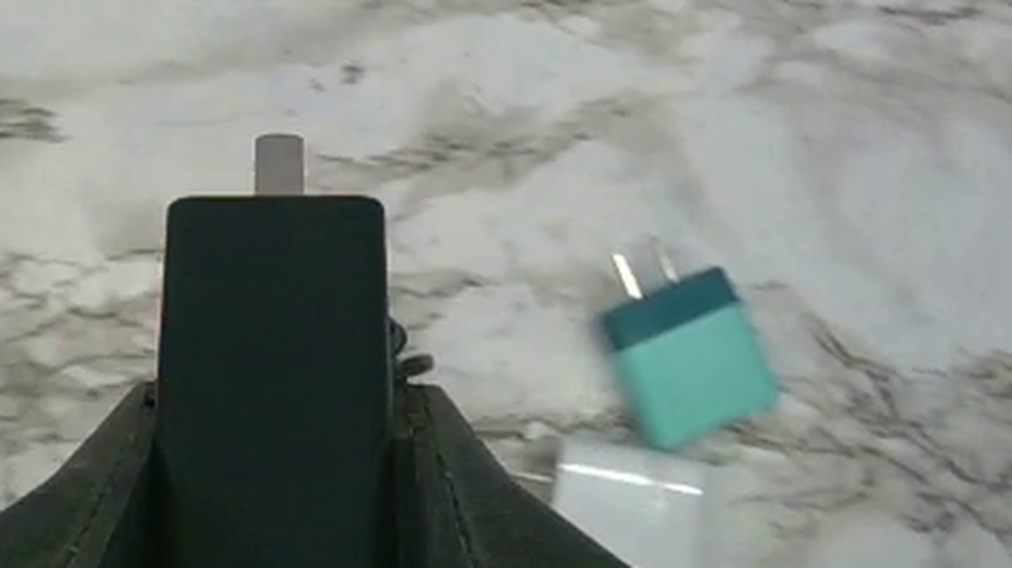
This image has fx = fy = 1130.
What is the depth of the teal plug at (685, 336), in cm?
33.6
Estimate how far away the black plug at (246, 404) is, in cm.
12.3
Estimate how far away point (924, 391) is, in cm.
35.3
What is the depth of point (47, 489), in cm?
10.5
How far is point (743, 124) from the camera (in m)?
0.370
